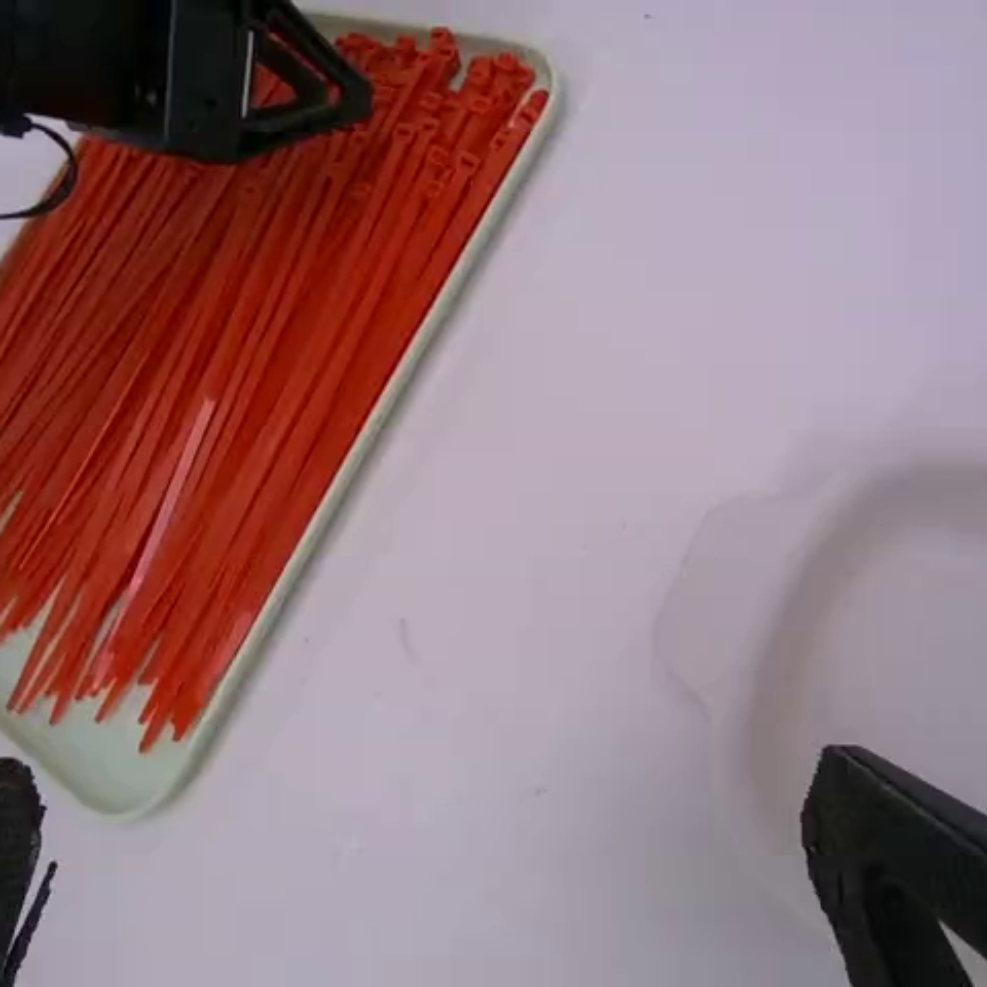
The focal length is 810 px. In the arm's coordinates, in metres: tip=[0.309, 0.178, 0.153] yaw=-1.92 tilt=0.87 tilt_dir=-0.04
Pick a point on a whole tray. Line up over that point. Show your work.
Whole tray: pixel (153, 782)
Spot straight below the gripper: (627, 803)
Offset right in the picture ≈ -0.182 m
Offset up in the picture ≈ 0.009 m
Picture right, in the arm's axes = (cos(yaw), sin(yaw)) = (cos(-1.92), sin(-1.92)) = (-0.342, -0.940)
Picture up, in the arm's axes = (-sin(yaw), cos(yaw)) = (0.940, -0.342)
Move = offset right × picture right + offset up × picture up = -0.182 × (-0.342, -0.940) + 0.009 × (0.940, -0.342) = (0.071, 0.168) m
Goal = tip + move = (0.309, 0.178) + (0.071, 0.168) = (0.380, 0.346) m
Length of the move = √(0.071² + 0.168²) = 0.182 m
Already lined up (within 0.02 m)? 0.182 ≥ 0.02, so no
